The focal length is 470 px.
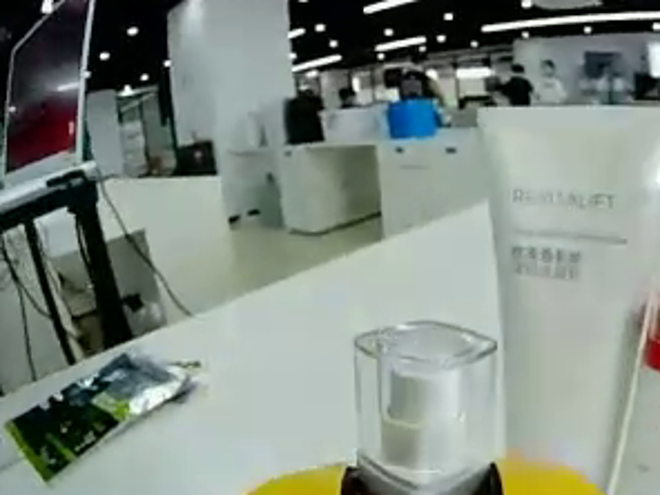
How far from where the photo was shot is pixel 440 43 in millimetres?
5186

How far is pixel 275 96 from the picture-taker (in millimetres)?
4386

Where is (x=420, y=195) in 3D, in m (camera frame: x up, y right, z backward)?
(0.321, 0.544, -2.821)

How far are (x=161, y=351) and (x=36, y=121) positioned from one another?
1.280ft

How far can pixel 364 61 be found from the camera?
5.35m

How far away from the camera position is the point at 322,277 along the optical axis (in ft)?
1.89

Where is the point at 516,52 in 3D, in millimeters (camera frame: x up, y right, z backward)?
(2351, 2113, -4939)

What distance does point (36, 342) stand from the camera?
1.47m

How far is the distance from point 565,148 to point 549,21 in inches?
232.31

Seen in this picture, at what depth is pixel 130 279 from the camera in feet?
6.68

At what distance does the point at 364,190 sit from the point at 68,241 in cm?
263.4

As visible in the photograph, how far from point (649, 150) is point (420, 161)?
2.72 metres

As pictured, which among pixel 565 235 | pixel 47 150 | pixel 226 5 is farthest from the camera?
pixel 226 5

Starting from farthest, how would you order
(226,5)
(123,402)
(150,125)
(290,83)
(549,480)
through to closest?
(150,125) > (290,83) > (226,5) > (123,402) > (549,480)

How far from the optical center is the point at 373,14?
5.19 metres

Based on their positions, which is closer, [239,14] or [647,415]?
[647,415]

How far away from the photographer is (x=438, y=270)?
0.54 metres

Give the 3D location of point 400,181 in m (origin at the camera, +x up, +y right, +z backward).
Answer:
(0.411, 0.431, -2.896)

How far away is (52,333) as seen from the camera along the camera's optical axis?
149.6 cm

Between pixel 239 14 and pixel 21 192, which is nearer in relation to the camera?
pixel 21 192

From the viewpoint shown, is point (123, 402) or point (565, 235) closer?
point (565, 235)

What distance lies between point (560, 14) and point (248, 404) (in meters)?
5.92

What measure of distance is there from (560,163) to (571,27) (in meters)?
6.00
